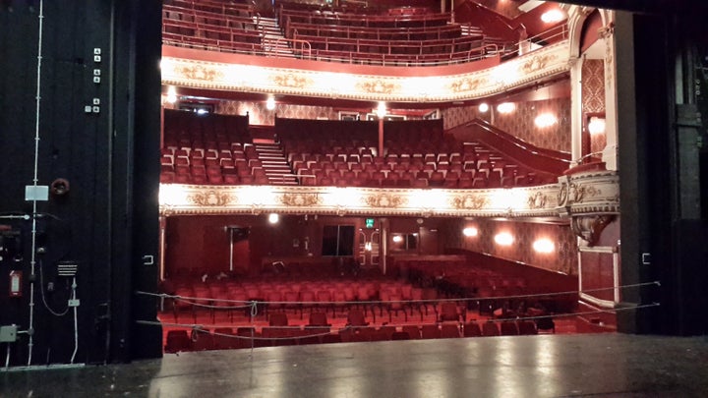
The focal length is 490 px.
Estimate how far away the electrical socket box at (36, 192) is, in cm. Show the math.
Opposite edges: (24, 193), (48, 193)
Physical span ≈ 20.4 cm
Span in pixels = 48 − 24 = 24 px
Depth = focal length × physical span ÷ span in pixels = 490 × 20.4 ÷ 24 = 416.5 cm
